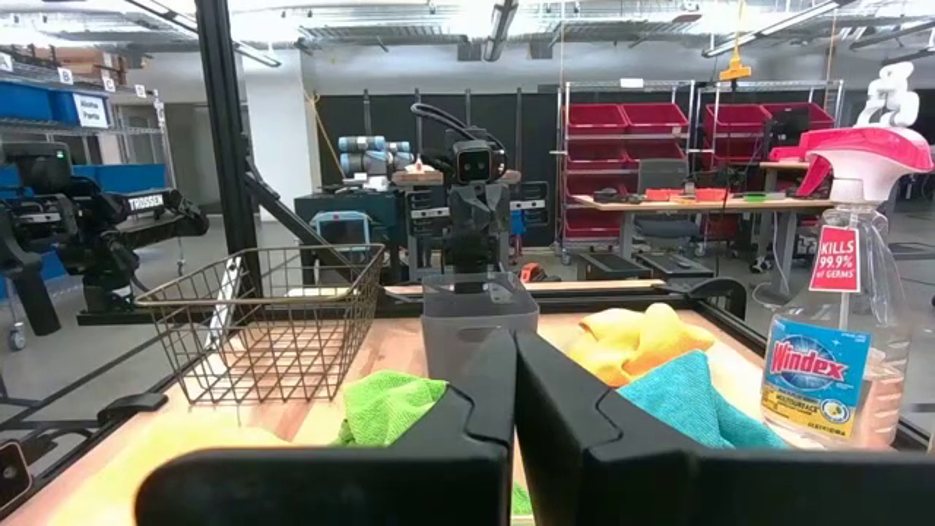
(1) left or right for the green cloth near (390, 396)
Solution: For the green cloth near (390, 396), it's left.
(2) Say how the jaws should travel, in their own frame, to arrive at the teal towel near (674, 393). [mm]
Solution: Go 153 mm right, 176 mm down and 226 mm forward.
(3) Operator here: in the gripper camera, should I jog up or down to aim at the green cloth near (390, 396)?
Solution: I'd say down.
